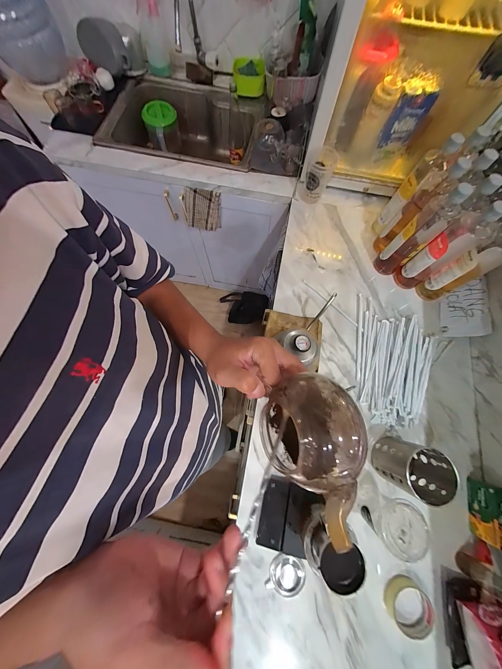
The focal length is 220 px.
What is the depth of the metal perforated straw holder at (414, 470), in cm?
48.2
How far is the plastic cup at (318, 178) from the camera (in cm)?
69.8
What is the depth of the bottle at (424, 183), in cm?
60.2
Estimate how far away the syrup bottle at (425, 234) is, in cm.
56.6
